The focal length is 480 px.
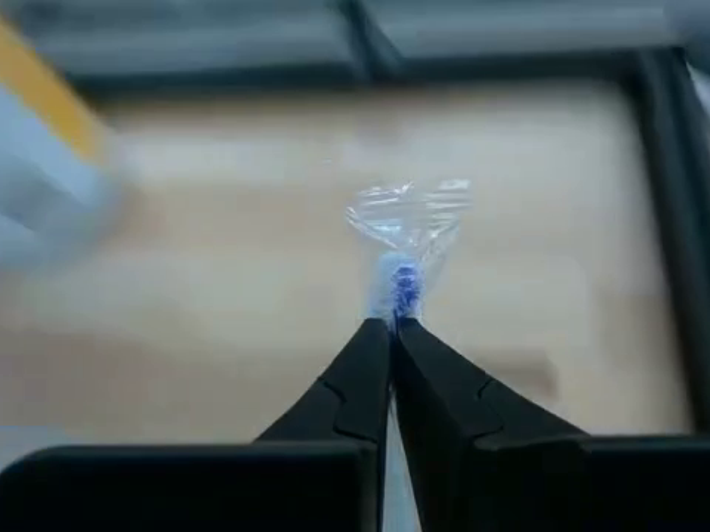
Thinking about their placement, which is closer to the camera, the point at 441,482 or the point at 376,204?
the point at 441,482

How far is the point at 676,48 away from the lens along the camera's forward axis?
22.0 cm

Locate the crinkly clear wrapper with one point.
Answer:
[410, 219]

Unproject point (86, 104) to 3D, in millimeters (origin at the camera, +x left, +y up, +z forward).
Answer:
(143, 86, 252)

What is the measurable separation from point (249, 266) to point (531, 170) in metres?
0.136

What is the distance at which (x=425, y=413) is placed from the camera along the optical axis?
7.8cm

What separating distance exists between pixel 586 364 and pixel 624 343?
1.8 centimetres

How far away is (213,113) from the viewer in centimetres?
24.5

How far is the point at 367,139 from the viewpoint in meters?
0.228

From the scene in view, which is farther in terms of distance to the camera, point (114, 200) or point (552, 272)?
point (114, 200)

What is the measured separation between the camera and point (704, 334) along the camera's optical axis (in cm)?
17.9

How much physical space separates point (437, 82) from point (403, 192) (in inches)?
2.48

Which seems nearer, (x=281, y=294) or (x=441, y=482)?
(x=441, y=482)

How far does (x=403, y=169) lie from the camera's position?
8.72 inches

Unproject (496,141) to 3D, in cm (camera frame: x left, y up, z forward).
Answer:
(-6.5, 5.8, 22.3)

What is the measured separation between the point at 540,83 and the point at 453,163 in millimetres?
61

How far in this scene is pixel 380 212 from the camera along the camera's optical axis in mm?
218

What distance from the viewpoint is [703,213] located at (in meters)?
0.194
